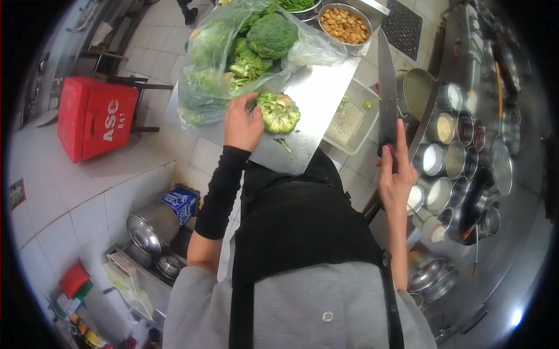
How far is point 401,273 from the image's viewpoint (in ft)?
1.02

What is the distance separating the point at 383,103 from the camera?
26.2 cm

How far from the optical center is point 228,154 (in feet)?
1.05

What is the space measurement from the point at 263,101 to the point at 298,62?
14.3 centimetres

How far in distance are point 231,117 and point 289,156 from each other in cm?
26.1

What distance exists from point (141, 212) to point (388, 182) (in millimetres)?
1626

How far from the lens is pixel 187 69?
0.30 meters

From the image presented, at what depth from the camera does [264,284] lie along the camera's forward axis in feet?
0.62

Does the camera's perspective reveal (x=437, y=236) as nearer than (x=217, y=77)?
No

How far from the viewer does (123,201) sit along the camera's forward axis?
0.94m

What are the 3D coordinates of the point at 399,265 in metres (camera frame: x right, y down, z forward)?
(0.260, 0.197, 0.311)

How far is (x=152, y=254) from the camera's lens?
1.04 meters

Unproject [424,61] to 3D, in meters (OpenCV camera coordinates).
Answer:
(1.471, -1.238, 1.132)

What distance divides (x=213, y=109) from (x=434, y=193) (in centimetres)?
87.0

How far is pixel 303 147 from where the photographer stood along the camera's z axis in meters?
0.54

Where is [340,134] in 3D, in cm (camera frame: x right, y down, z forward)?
(34.1, -27.1, 104.2)

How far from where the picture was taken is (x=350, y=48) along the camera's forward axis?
428 mm

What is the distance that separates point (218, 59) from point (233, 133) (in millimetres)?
168

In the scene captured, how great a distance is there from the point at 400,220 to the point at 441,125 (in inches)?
20.93
